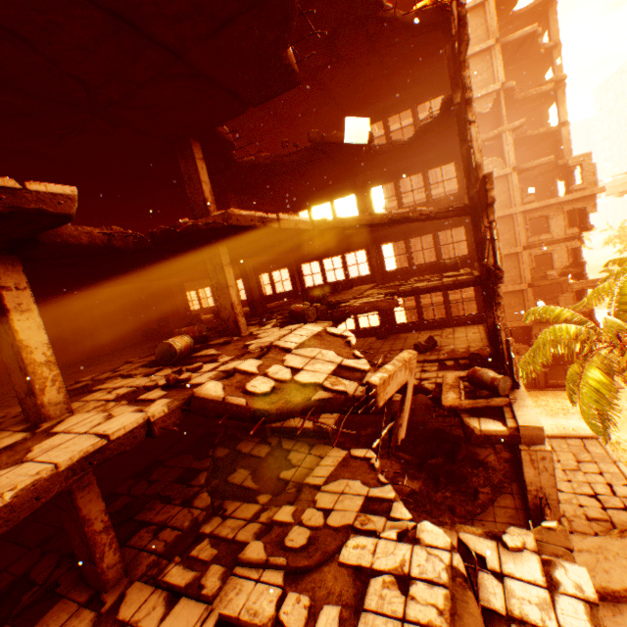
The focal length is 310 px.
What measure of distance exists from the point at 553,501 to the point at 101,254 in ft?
35.4

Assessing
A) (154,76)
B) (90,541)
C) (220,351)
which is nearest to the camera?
(90,541)

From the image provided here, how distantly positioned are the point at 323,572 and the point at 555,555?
354cm

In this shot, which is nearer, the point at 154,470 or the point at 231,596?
the point at 231,596

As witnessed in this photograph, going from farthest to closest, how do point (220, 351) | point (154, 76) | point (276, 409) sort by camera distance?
point (220, 351), point (154, 76), point (276, 409)

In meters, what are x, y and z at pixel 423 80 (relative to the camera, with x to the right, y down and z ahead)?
(5.01, -10.58, 14.25)

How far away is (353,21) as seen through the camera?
9102 millimetres

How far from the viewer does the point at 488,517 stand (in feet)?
27.6

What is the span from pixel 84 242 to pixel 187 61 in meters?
3.87

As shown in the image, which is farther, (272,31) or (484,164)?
(484,164)

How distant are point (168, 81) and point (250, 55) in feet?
5.76

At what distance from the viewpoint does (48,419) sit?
4891mm

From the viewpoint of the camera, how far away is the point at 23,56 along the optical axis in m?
4.88

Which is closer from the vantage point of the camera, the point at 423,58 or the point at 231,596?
the point at 231,596

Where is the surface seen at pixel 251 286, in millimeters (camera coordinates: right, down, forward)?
(-2929, -1268, 14758)

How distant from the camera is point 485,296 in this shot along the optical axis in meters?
11.0

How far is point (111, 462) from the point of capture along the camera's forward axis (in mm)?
9797

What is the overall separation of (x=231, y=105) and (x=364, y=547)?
9590 mm

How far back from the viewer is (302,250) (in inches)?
699

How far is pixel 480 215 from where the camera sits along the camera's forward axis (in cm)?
983

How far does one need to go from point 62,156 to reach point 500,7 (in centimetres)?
3268

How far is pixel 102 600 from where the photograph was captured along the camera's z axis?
17.0ft

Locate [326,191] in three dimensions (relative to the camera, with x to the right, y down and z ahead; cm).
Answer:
(73, -675, 1734)
